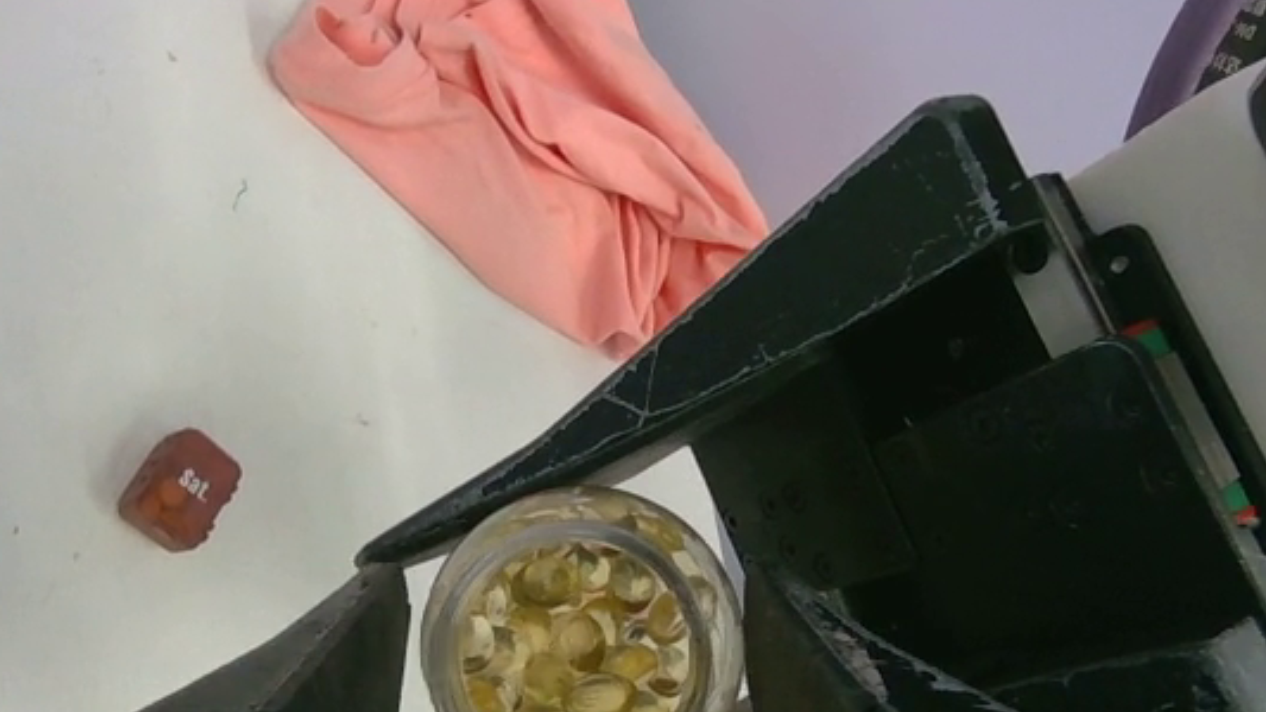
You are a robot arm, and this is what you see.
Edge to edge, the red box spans 3.0 centimeters.
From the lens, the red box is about 32.0 centimeters away.
